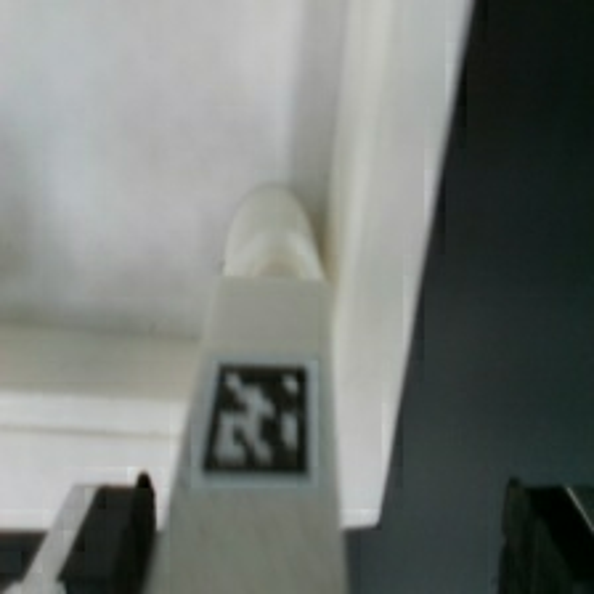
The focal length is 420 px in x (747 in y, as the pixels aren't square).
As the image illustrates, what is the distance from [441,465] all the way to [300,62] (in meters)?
0.128

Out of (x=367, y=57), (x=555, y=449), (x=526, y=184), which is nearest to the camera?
(x=367, y=57)

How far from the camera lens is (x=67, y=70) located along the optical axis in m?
0.128

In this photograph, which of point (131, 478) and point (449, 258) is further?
point (449, 258)

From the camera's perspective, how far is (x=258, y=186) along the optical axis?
0.147 meters

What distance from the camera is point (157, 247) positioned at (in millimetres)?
148

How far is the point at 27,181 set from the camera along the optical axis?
0.443 ft

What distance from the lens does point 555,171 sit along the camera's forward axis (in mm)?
165

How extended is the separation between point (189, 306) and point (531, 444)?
0.548 feet

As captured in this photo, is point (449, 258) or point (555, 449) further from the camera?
point (555, 449)

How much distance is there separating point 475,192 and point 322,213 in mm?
62

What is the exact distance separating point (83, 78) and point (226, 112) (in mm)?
43

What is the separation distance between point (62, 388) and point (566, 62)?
186 mm

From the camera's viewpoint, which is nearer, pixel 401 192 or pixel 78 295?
pixel 401 192

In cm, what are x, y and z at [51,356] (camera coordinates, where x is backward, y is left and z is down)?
(-14.4, 8.5, 1.2)

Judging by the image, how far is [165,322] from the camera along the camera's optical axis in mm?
155

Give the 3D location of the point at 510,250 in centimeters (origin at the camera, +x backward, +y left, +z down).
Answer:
(-17.3, -8.6, -1.0)

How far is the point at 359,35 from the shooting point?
13.0 cm

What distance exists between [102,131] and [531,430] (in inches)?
7.86

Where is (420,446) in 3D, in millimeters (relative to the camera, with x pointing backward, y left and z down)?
(-196, -56, 41)

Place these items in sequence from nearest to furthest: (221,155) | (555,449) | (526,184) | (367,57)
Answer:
1. (367,57)
2. (221,155)
3. (526,184)
4. (555,449)

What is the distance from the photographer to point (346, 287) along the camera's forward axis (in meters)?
0.134

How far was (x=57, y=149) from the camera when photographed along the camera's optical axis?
13.4 centimetres
